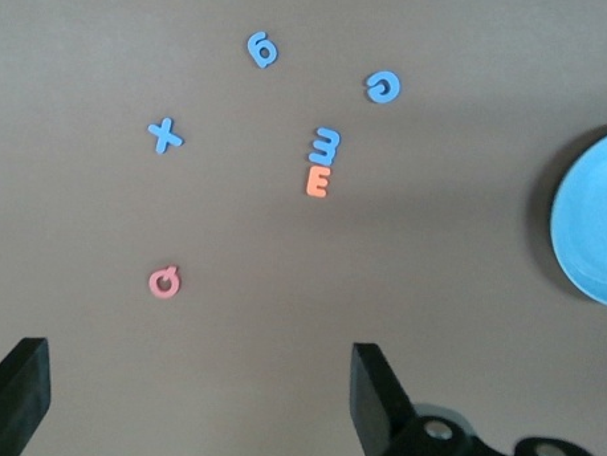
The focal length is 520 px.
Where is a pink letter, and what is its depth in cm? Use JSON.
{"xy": [166, 281], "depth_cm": 57.0}
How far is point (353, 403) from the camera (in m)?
0.148
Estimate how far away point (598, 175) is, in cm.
52.5
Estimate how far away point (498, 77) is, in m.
0.521
